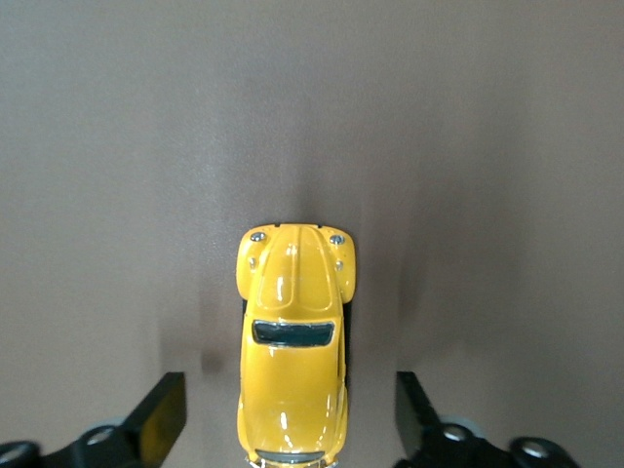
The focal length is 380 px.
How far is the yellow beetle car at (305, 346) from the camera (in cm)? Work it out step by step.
Real size ≈ 3.8 cm
Edges: (242, 346), (347, 346)
Apparent size = 347 - 242 = 105 px
Distance = focal length * real size / apparent size = 380 * 3.8 / 105 = 13.8 cm
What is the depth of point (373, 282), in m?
0.164
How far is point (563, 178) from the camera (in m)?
0.160
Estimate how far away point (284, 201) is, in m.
0.161
